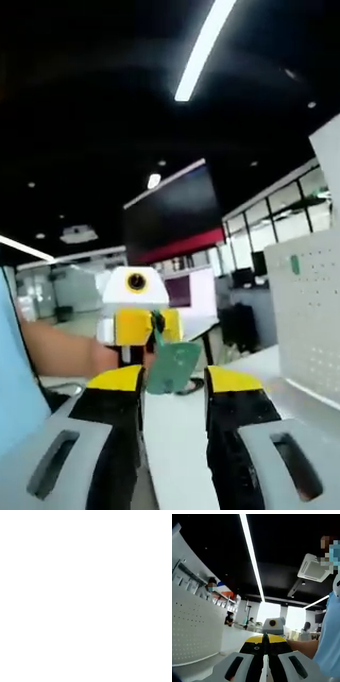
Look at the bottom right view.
the spot at pixel (272, 588) camera depth	4.0 m
the spot at pixel (321, 580) camera depth	1.6 m
the spot at pixel (211, 604) camera depth	0.4 m
the spot at pixel (307, 620) camera depth	4.6 m
the spot at pixel (275, 586) camera depth	3.6 m
the spot at pixel (314, 601) camera depth	4.0 m
